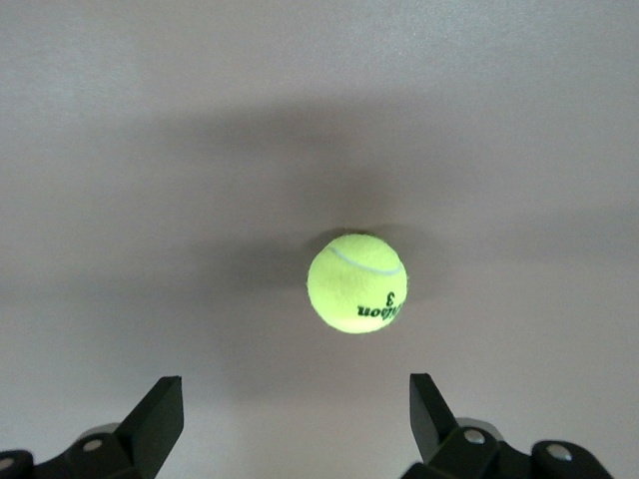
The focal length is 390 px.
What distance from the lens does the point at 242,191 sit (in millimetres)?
285

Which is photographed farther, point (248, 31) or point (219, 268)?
point (219, 268)

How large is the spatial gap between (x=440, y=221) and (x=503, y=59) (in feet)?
0.355

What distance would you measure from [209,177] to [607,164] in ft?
0.885

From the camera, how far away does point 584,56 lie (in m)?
0.224

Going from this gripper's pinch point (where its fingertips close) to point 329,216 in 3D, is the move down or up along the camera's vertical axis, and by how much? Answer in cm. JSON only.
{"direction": "up", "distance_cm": 7.8}

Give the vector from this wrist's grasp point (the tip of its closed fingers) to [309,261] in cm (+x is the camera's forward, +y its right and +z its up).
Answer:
(13.9, 0.1, 4.3)

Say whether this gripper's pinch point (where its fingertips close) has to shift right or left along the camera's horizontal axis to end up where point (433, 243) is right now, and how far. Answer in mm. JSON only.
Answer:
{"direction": "right", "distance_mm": 93}

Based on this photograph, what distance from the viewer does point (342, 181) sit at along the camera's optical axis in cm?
27.3

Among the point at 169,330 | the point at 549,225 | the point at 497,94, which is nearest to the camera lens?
the point at 497,94

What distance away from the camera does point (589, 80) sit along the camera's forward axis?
229 mm

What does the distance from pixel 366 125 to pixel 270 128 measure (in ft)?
0.216

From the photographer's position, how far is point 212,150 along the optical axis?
0.276 meters

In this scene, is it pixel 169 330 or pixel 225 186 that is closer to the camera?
pixel 225 186

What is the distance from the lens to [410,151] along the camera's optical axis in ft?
0.850

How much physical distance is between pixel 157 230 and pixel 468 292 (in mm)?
249

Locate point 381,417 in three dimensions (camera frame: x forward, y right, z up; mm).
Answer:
(359, 56, -165)

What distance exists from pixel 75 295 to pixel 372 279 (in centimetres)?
27.6

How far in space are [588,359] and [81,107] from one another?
1.418ft

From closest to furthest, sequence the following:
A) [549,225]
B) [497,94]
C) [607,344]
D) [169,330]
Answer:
1. [497,94]
2. [549,225]
3. [607,344]
4. [169,330]

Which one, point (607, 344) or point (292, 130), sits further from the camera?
point (607, 344)

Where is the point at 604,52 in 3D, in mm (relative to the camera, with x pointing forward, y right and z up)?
(223, 164, 110)

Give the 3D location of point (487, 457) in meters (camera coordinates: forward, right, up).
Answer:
(0.096, 0.041, -0.054)

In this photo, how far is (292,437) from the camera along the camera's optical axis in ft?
1.262

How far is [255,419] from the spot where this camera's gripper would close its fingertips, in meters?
0.253

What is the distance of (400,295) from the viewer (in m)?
0.252

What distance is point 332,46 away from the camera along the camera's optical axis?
0.239 meters
